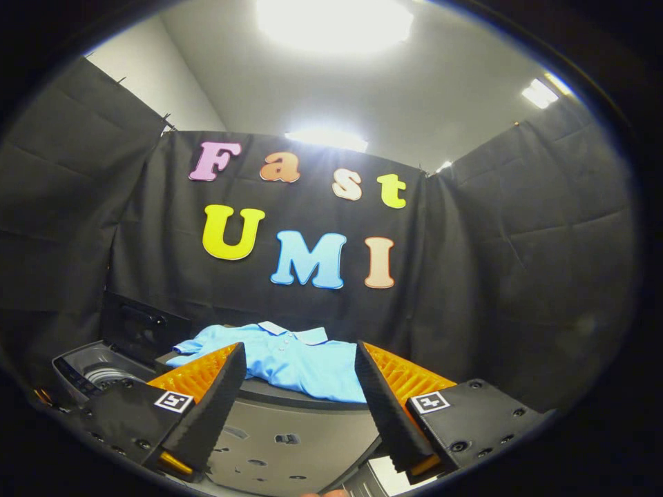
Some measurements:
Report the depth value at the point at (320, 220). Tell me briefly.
I'd say 1165 millimetres.
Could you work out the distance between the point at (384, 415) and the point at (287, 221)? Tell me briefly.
1119 millimetres or so.
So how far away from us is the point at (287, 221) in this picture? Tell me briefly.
Depth: 1136 millimetres.
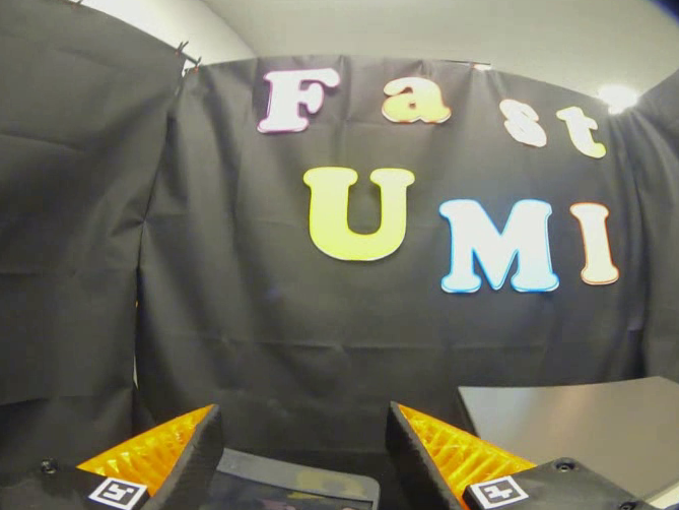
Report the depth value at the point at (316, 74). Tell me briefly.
I'd say 1053 millimetres.
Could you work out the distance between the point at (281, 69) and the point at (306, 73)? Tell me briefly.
100 millimetres or so.
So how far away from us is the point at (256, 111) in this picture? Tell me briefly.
Depth: 1020 millimetres.
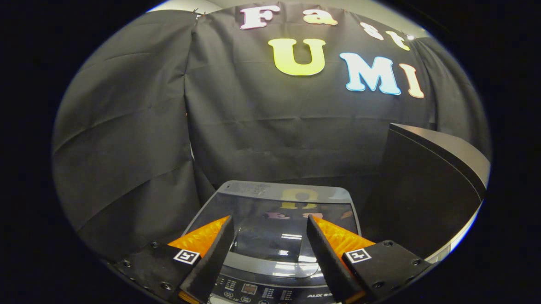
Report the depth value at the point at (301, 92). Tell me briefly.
I'd say 725 millimetres.
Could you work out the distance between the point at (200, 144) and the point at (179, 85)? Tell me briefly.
387 millimetres or so.
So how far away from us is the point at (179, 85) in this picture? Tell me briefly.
Depth: 587 millimetres.
